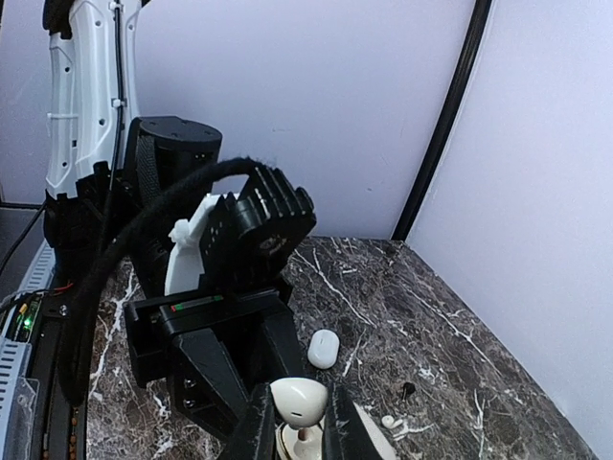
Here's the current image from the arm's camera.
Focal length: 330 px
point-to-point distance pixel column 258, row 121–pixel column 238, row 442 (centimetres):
62.7
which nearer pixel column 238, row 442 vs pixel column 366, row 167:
pixel column 238, row 442
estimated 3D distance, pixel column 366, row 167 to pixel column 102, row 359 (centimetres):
67.7
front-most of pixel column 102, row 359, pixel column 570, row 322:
pixel column 102, row 359
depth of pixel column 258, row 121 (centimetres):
62.7
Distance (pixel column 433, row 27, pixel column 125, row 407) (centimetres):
91.4
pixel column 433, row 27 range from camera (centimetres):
63.5
